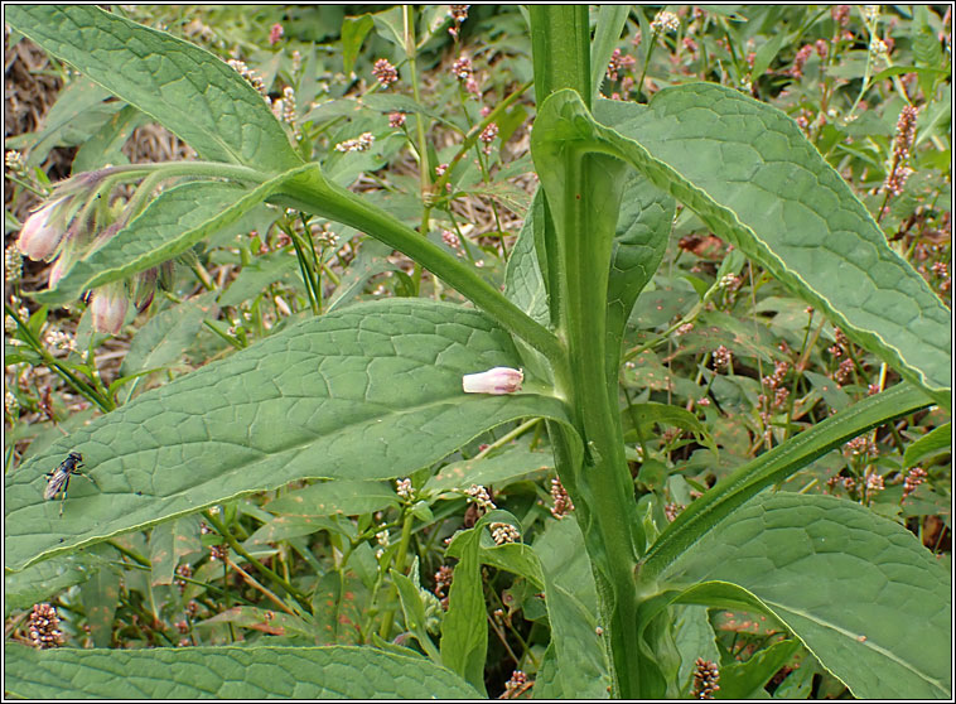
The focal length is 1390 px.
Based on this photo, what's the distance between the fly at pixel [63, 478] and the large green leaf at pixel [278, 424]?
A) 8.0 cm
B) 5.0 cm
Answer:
B) 5.0 cm
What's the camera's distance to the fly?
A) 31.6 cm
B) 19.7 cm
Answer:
A) 31.6 cm
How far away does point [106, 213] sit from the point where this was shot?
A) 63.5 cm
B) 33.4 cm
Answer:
B) 33.4 cm
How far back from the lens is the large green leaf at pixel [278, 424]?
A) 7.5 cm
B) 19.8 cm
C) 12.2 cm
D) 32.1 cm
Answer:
D) 32.1 cm
